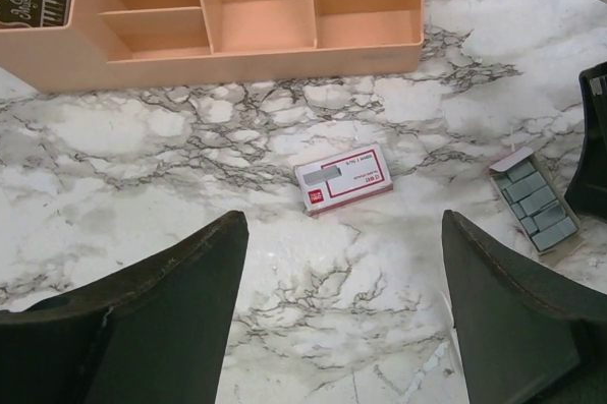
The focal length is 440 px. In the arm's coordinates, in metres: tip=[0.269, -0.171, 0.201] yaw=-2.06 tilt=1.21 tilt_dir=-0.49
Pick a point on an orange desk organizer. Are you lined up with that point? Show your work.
Orange desk organizer: at (212, 9)
Going straight down, the gripper lands at: (354, 274)
Error right in the picture ≈ -0.107 m
Error up in the picture ≈ 0.193 m
Picture right, in the arm's axes = (cos(yaw), sin(yaw)) = (cos(-2.06), sin(-2.06)) = (-0.470, -0.883)
Picture up, in the arm's axes = (-sin(yaw), cos(yaw)) = (0.883, -0.470)
Move = error right × picture right + error up × picture up = -0.107 × (-0.470, -0.883) + 0.193 × (0.883, -0.470) = (0.221, 0.004) m
Target = tip + move = (0.269, -0.171) + (0.221, 0.004) = (0.490, -0.167) m
Distance to move = √(0.221² + 0.004²) = 0.221 m
Lined up (within 0.02 m)? 0.221 ≥ 0.02, so no
